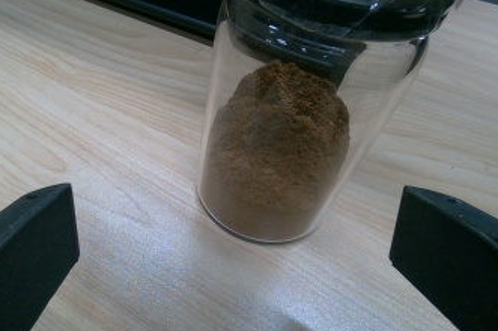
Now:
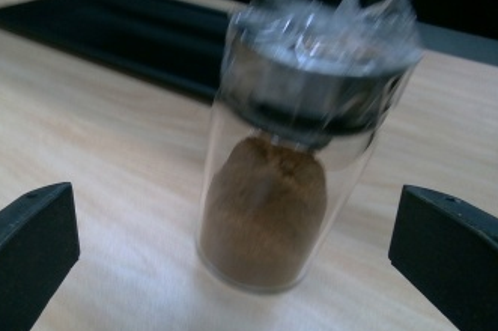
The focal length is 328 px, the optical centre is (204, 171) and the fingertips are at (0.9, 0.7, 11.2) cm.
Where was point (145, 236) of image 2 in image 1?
[139, 181]
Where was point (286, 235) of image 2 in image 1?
[300, 178]
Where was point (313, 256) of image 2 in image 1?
[329, 204]
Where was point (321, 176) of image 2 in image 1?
[343, 115]
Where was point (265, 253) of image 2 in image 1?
[275, 198]
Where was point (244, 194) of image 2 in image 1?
[253, 132]
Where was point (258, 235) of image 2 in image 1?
[267, 177]
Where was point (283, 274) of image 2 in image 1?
[294, 223]
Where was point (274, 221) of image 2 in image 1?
[287, 162]
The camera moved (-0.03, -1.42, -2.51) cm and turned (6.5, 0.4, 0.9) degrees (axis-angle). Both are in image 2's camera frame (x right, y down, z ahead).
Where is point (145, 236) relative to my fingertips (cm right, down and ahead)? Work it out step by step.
Same point in image 1: (139, 181)
Lens distortion: small
Corrected for the turn = (139, 181) rotated by (-6.5, -0.4, -0.9) degrees = (136, 220)
Shift in y = 220 - 236 = -16 px
Pixels from centre = 220 - 171 = 49 px
Depth = (focal length × move down - pixels from centre × move ahead) / shift = (328 × (-1.42) - 49 × (-2.51)) / (-16) = (-465.76 - (-122.99)) / (-16) = -342.77 / (-16) = 21.4 cm
Right of the camera = (x - centre x) × depth / focal length = (145 - 204) × 21.4 / 328 = -3.8 cm
Down from the camera = (y - centre y) × depth / focal length = (236 - 171) × 21.4 / 328 = 4.2 cm
Offset = (right, down, depth) - fingertips = (-3.8, 4.2, 21.4) - (0.9, 0.7, 11.2) = (-4.7, 3.5, 10.2) cm
Would closing now pinch that exact spot? no
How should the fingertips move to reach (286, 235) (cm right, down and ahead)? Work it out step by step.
Same point in image 1: (300, 178)
Lens distortion: small
Corrected for the turn = (300, 178) rotated by (-6.5, -0.4, -0.9) degrees = (299, 214)
Shift in y = 214 - 235 = -21 px
Pixels from centre = 214 - 171 = 43 px
Depth = (focal length × move down - pixels from centre × move ahead) / shift = (328 × (-1.42) - 43 × (-2.51)) / (-21) = (-465.76 - (-107.93)) / (-21) = -357.83 / (-21) = 17.0 cm
Right of the camera = (x - centre x) × depth / focal length = (286 - 204) × 17.0 / 328 = 4.2 cm
Down from the camera = (y - centre y) × depth / focal length = (235 - 171) × 17.0 / 328 = 3.3 cm
Offset = (right, down, depth) - fingertips = (4.2, 3.3, 17.0) - (0.9, 0.7, 11.2) = (3.3, 2.6, 5.8) cm
Would closing now pinch that exact spot? no
